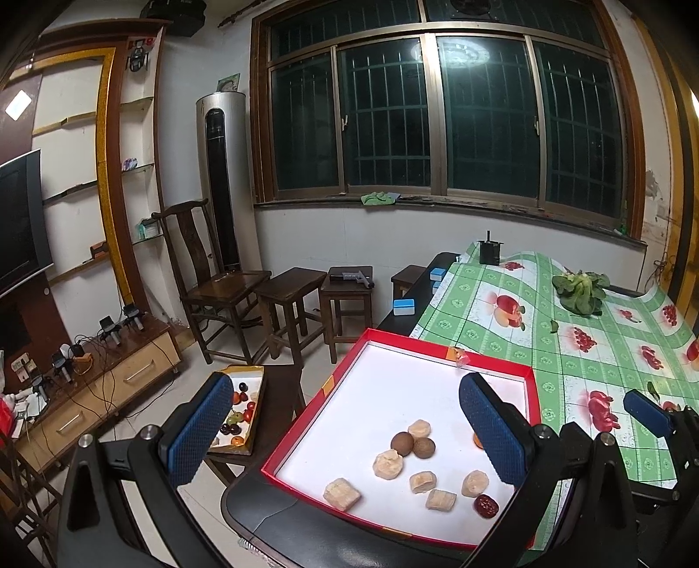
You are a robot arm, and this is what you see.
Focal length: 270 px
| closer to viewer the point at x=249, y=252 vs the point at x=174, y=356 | the point at x=174, y=356 |
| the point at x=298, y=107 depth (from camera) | 1.6 m |
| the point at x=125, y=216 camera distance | 1.2 m |
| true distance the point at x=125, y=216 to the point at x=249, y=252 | 0.9 m |
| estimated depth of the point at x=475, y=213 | 1.3 m |
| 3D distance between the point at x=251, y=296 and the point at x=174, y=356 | 0.6 m |
